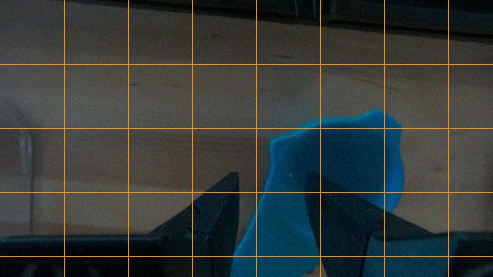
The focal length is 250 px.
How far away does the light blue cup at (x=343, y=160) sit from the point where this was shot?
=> Roughly 121 millimeters.
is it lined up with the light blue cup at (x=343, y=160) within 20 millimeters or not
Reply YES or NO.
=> NO.
